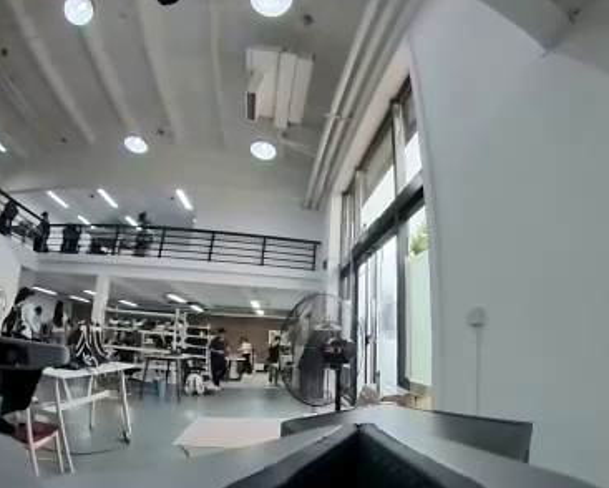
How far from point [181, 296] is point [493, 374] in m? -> 7.95 meters.
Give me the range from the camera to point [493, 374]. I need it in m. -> 0.82 meters.
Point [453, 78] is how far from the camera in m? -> 1.53 meters.
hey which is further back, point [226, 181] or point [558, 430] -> Point [226, 181].
